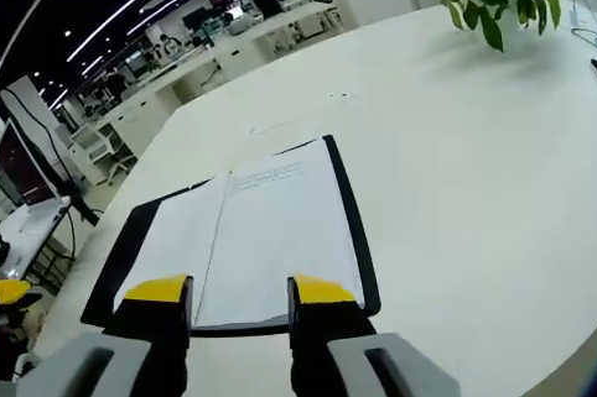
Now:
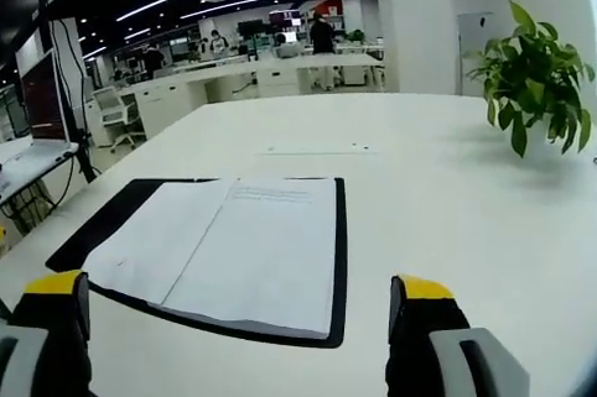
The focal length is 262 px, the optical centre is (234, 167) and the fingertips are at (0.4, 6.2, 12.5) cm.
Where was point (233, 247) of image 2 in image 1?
[245, 244]
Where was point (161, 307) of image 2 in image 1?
[196, 327]
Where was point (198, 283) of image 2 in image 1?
[223, 292]
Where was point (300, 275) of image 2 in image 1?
[317, 248]
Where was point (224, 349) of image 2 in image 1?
[267, 349]
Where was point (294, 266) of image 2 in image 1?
[309, 243]
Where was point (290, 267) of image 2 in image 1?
[306, 245]
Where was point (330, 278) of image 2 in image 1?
[348, 244]
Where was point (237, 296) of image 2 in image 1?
[261, 293]
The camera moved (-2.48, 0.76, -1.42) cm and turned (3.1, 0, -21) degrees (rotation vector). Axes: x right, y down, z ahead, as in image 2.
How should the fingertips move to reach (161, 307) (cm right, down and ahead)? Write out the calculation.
Same point in image 1: (196, 327)
Lens distortion: too large to triangulate
Estimated depth ≈ 26.7 cm
Right of the camera ≈ -8.5 cm
Down from the camera ≈ 16.4 cm
From the fingertips = (right, down, depth) - fingertips = (-8.5, 16.4, 26.7) - (0.4, 6.2, 12.5) = (-8.9, 10.2, 14.2) cm
Between the fingers? no
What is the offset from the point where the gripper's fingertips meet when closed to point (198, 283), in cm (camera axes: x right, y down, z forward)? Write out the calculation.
Same point in image 1: (223, 292)
Lens distortion: too large to triangulate
Estimated depth ≈ 29.1 cm
Right of the camera ≈ -4.3 cm
Down from the camera ≈ 14.0 cm
From the fingertips = (right, down, depth) - fingertips = (-4.3, 14.0, 29.1) - (0.4, 6.2, 12.5) = (-4.7, 7.8, 16.6) cm
Between the fingers? no
